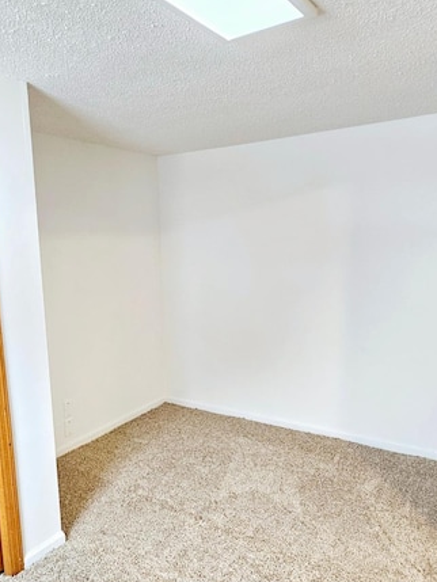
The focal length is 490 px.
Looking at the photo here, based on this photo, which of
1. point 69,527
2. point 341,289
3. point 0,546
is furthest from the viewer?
point 341,289

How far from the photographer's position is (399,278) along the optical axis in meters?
3.42

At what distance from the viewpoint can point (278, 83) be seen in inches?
92.2

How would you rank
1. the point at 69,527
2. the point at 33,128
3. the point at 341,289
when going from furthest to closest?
1. the point at 341,289
2. the point at 33,128
3. the point at 69,527

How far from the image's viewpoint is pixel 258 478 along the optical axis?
3.02 meters

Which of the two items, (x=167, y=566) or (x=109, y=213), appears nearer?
(x=167, y=566)

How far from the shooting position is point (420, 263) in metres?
3.36

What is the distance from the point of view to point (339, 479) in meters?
3.04

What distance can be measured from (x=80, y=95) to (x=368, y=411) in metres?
2.78

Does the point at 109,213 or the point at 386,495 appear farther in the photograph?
the point at 109,213

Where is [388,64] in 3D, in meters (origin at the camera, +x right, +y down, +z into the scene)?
(0.67, -0.92, 2.22)

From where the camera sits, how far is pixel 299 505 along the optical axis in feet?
8.96

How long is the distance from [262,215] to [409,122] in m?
1.09

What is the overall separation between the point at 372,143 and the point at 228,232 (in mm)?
1172

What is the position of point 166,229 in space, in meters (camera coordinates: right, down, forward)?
(-0.48, -0.51, 4.23)

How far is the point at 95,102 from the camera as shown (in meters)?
2.41

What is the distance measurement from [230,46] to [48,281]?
194 cm

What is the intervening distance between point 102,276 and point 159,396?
1.34 metres

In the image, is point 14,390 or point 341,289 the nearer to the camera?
point 14,390

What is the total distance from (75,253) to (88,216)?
299 millimetres

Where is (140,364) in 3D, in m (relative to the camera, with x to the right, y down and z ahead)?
(-0.69, 0.64, 4.08)

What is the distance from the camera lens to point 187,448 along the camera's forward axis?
3.41 meters

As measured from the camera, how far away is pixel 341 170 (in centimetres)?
354
